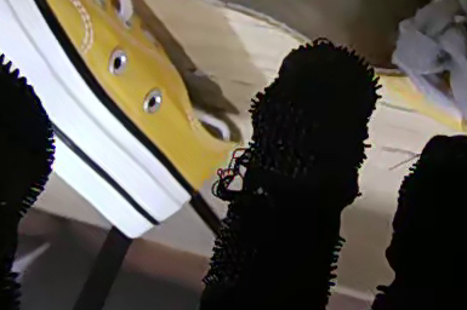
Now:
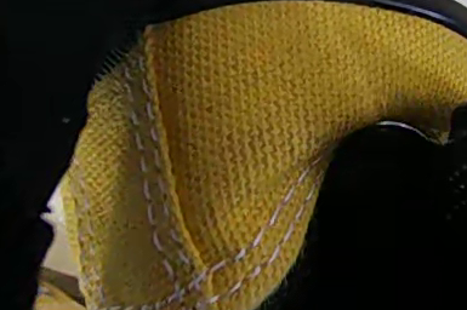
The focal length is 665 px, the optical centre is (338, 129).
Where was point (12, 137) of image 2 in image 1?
on the gripper
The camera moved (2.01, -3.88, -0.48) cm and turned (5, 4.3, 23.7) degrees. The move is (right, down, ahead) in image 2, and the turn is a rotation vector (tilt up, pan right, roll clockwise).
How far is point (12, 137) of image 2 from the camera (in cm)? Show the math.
Same point in image 1: it moves with the camera, so can't triangulate
Depth ≈ 5.9 cm
